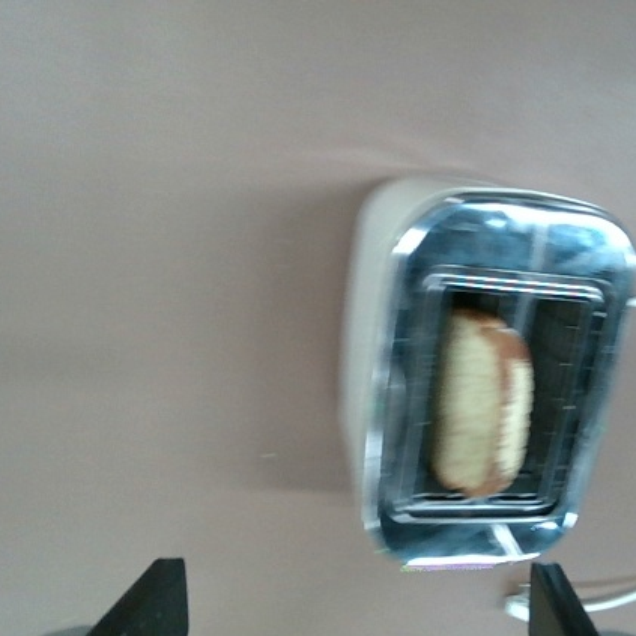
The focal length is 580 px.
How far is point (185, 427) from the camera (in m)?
0.512
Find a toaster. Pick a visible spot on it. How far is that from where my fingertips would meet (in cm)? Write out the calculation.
Where the fingertips would meet: pixel (364, 575), depth ~ 16.4 cm
Toaster: pixel (420, 248), depth ~ 31.7 cm
Forward = object depth - fingertip depth = 31.7 - 16.4 = 15.3 cm
Right of the fingertips ~ 2.1 cm
Down from the fingertips ~ -12.2 cm
Total distance = sqrt(forward**2 + right**2 + down**2) = sqrt(15.3**2 + 2.1**2 + (-12.2)**2) = 19.7 cm
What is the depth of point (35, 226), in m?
0.435
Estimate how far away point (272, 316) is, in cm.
49.3
